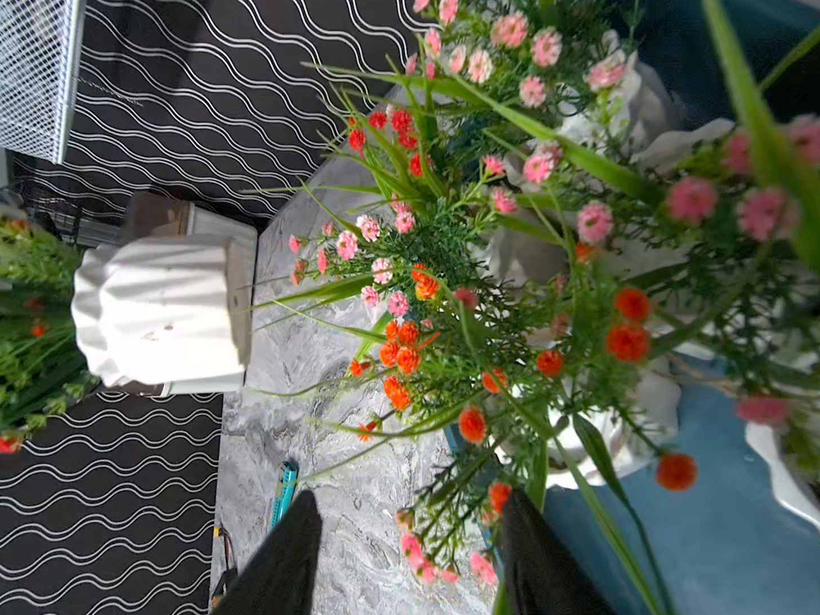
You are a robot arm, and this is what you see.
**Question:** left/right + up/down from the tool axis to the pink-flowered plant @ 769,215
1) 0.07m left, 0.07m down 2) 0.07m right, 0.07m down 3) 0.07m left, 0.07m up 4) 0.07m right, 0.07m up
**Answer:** 4

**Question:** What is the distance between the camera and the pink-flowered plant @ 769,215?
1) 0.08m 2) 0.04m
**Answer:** 1

